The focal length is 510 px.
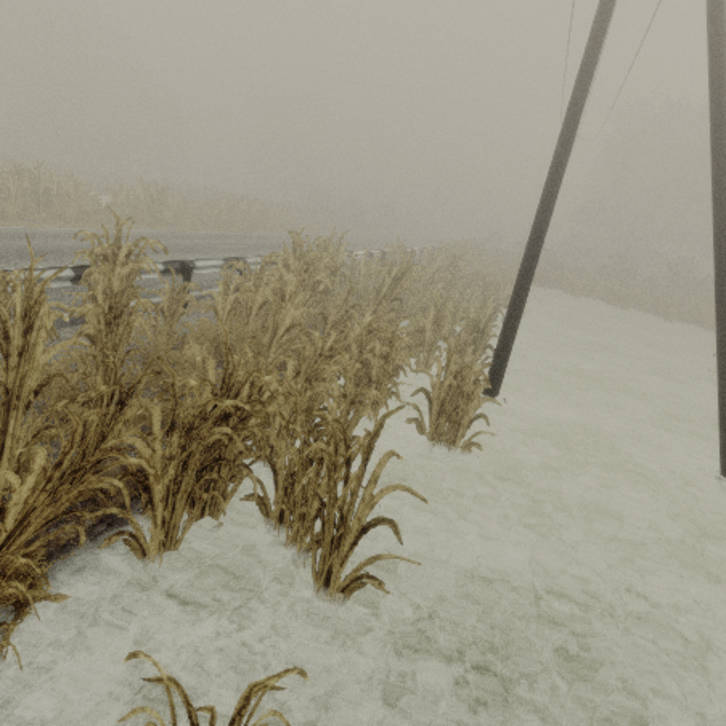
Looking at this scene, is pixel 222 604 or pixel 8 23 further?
pixel 8 23

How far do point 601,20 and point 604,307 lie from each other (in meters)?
26.4

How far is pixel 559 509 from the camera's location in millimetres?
7082

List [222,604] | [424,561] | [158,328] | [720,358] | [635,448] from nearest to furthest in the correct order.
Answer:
[222,604] < [424,561] < [158,328] < [720,358] < [635,448]

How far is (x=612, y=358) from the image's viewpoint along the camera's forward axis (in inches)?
732

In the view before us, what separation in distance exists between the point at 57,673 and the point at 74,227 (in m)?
17.1

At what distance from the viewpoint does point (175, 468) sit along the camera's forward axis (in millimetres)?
3965

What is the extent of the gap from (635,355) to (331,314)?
52.0 ft

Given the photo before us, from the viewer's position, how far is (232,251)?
17328 mm

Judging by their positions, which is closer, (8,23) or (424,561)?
(424,561)

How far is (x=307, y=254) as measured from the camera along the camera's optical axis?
9.58 m

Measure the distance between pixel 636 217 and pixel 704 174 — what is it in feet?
20.0

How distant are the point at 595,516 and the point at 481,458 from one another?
1655 millimetres

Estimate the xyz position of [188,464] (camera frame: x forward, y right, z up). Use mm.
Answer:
(4007, -1342, -757)

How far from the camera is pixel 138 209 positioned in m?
22.0

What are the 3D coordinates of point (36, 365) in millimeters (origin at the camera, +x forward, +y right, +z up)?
(3807, -2460, 0)

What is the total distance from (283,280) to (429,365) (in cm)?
339

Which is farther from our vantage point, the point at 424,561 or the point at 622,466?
the point at 622,466

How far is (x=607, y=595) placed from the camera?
561 centimetres

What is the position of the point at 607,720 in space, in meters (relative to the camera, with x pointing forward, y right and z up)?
(4.20, 1.81, -2.61)

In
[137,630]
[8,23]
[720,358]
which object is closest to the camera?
[137,630]
